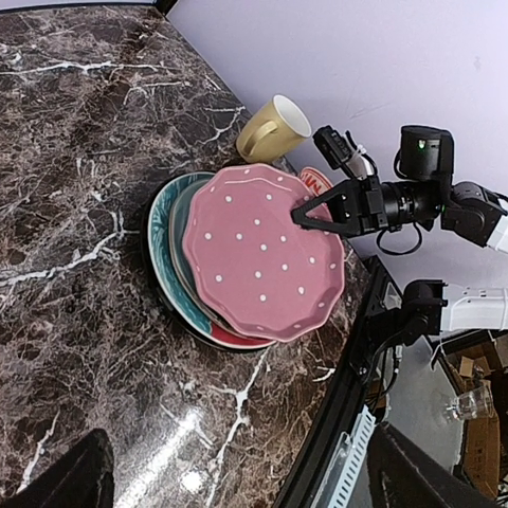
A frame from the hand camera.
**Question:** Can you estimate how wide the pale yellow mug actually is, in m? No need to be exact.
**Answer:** 0.07 m

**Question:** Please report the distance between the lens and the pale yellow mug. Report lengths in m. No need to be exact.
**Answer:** 0.49 m

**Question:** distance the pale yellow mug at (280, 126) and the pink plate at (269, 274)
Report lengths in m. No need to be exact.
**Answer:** 0.23 m

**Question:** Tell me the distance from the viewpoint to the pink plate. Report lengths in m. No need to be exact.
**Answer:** 0.38 m

